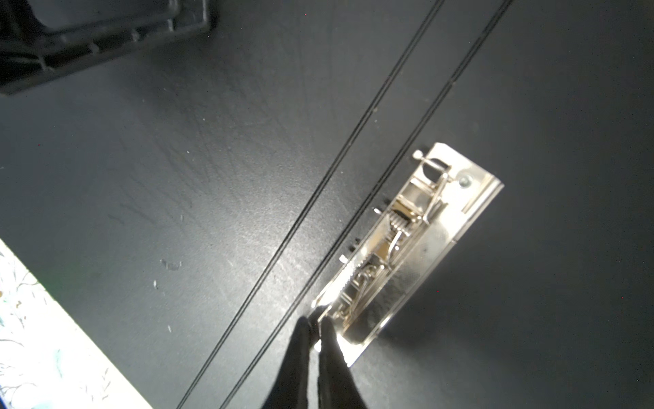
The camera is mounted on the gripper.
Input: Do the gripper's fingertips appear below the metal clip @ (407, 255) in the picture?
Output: yes
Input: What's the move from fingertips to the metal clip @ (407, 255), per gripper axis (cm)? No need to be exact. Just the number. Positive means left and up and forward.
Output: [-4, 3, 1]
